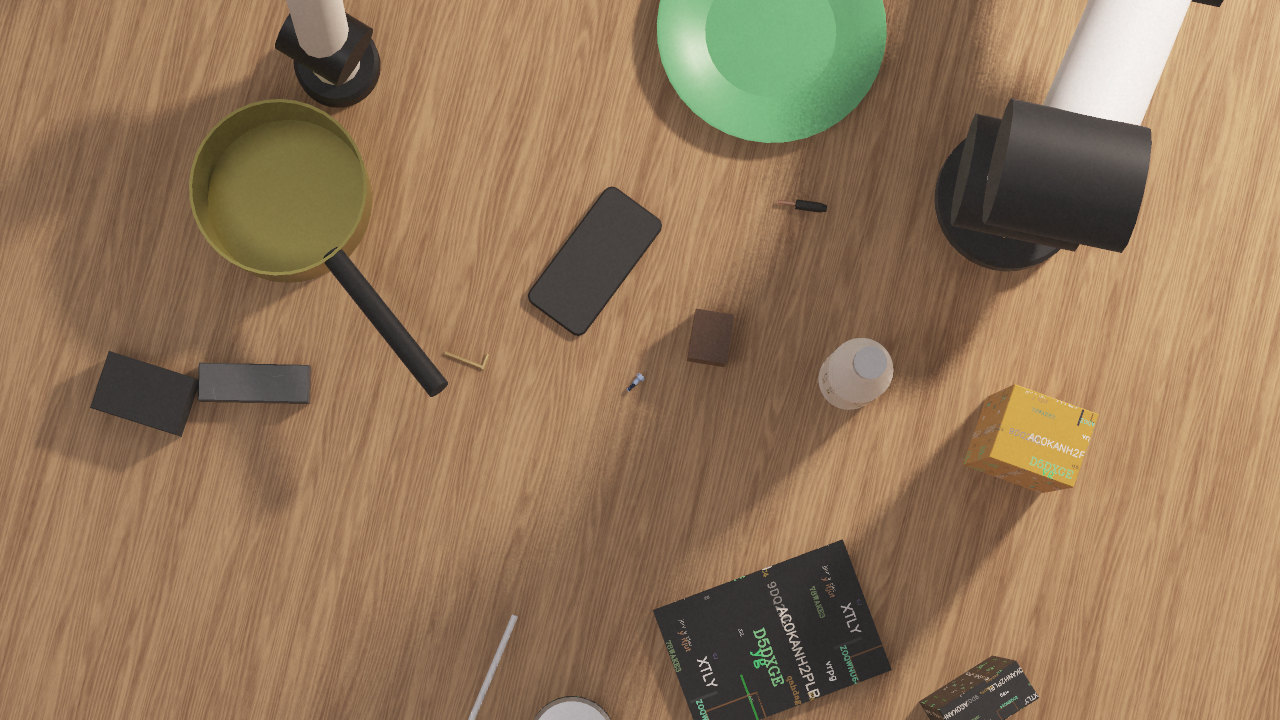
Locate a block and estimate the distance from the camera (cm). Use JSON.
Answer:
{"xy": [710, 337], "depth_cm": 276.7}

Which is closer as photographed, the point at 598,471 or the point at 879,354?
the point at 879,354

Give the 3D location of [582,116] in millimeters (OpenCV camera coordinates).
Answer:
(-57, -242, 2829)

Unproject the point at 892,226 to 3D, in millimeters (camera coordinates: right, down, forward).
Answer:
(250, -132, 2825)

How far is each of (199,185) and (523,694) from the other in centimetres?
58.7

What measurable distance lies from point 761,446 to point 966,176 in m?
0.348

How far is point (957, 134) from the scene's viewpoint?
2832mm

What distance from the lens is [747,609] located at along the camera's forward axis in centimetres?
278.0

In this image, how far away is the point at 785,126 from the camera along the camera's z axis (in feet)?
9.233

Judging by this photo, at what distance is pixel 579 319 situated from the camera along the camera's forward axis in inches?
110.45

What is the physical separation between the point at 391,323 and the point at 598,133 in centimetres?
30.0

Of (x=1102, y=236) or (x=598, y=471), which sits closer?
(x=1102, y=236)

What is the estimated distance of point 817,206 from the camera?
9.236 feet

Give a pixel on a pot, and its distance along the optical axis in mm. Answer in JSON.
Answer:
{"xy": [294, 208], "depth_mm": 2814}

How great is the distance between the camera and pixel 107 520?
279.3cm

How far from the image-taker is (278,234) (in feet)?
9.227

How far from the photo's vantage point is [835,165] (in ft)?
9.279

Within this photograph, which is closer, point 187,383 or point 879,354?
point 879,354

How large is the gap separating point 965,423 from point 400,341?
1.855 feet
